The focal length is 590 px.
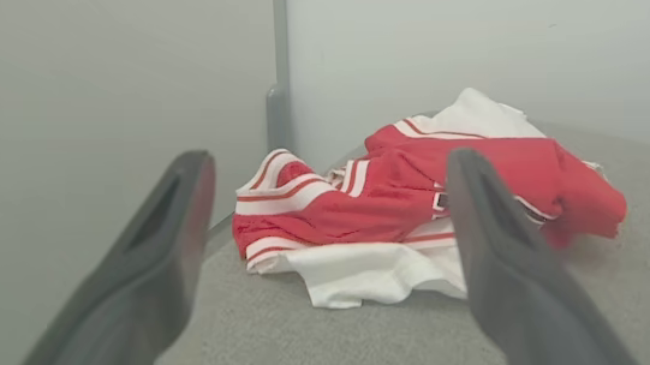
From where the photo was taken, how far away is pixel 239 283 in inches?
14.51

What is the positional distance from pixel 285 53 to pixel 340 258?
2.069 ft

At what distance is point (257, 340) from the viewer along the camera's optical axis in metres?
0.32

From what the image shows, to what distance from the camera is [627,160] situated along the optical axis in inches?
17.99

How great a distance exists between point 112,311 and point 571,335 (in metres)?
0.06

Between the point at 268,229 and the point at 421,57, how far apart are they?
0.47 meters

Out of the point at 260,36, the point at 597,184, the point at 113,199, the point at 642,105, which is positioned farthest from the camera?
the point at 260,36

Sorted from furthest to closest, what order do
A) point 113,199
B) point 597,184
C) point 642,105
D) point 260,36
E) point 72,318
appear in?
1. point 260,36
2. point 113,199
3. point 642,105
4. point 597,184
5. point 72,318

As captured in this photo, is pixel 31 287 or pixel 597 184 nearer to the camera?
pixel 597 184

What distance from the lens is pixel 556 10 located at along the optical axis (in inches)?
25.21

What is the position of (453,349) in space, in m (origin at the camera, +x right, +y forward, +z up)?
(0.065, 0.301, -0.084)

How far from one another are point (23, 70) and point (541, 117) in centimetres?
57.7

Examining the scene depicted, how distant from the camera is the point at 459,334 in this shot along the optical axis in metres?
0.31

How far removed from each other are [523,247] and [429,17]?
0.70 meters

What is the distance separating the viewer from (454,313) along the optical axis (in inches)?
12.68

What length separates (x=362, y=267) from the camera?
33.1cm

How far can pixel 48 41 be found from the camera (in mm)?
587

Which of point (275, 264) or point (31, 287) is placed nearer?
point (275, 264)

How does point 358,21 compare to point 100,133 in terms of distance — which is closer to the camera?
point 100,133

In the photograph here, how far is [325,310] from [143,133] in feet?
1.55

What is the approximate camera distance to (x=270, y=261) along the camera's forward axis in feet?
1.19

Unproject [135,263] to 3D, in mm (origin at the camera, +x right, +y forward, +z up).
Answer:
(-26, 81, -11)

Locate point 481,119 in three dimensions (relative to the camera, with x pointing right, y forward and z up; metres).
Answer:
(0.122, 0.451, 0.049)
